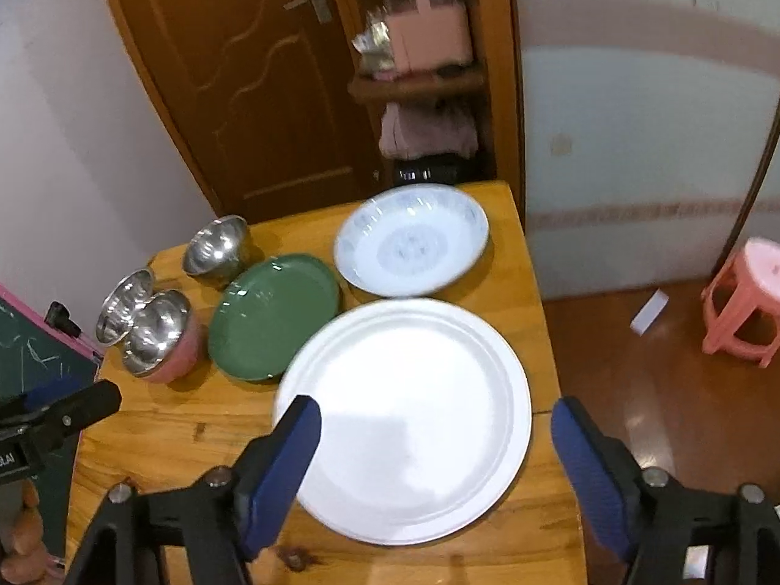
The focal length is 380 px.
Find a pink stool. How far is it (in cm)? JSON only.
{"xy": [753, 295], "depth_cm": 74.5}
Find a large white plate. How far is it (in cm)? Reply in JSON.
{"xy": [404, 418], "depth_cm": 31.9}
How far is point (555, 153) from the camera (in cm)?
74.5
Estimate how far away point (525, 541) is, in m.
0.24
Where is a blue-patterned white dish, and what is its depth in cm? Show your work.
Location: (413, 246)
Opposite edges: (333, 251), (489, 232)
Apparent size = sqrt((489 - 333)^2 + (251 - 232)^2) = 157 px
Real size: about 17.9 cm
Distance from the camera = focal length * real size / apparent size = 380 * 17.9 / 157 = 43.3 cm
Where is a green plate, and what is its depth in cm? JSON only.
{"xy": [273, 317], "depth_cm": 41.0}
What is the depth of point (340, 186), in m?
1.51
